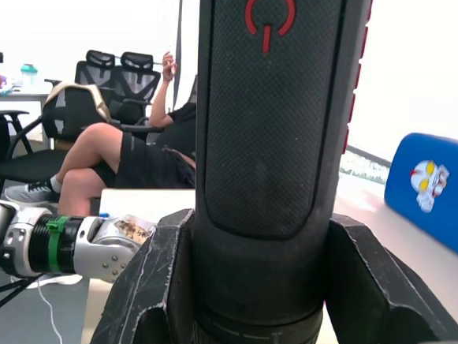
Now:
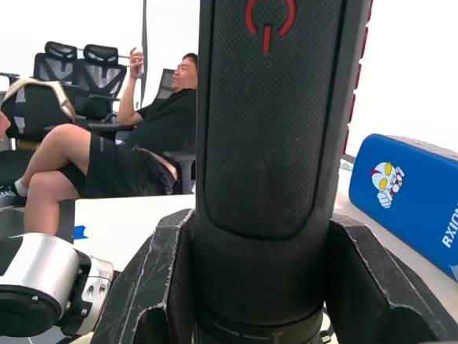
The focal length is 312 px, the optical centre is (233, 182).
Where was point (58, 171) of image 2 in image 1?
[90, 169]
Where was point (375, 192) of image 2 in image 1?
[414, 194]
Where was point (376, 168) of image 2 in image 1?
[416, 168]
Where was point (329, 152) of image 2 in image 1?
on the gripper
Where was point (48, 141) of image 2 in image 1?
[82, 139]
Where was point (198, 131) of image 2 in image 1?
on the gripper
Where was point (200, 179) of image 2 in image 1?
on the gripper
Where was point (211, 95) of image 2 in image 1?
on the gripper
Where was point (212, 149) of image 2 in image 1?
on the gripper
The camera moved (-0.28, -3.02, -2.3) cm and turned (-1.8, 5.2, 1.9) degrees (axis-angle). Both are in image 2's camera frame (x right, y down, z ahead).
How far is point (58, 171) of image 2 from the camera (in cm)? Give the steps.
In image 1: (90, 169)
Lens distortion: small
Corrected for the turn = (90, 169) rotated by (1.8, -5.2, -1.9) degrees = (53, 164)
Shift in y = 164 - 171 = -7 px, too small to triangulate
Depth by eye ≈ 130.7 cm
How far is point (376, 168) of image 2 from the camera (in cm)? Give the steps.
In image 1: (416, 168)
Lens distortion: small
Corrected for the turn = (416, 168) rotated by (1.8, -5.2, -1.9) degrees = (379, 154)
Shift in y = 154 - 168 = -14 px
Pixels from centre = 154 - 182 = -28 px
Depth = (focal length × move down - pixels from centre × move ahead) / shift = (312 × (-3.02) - (-28) × (-2.3)) / (-14) = (-942.24 - 64.4) / (-14) = -1006.64 / (-14) = 71.9 cm
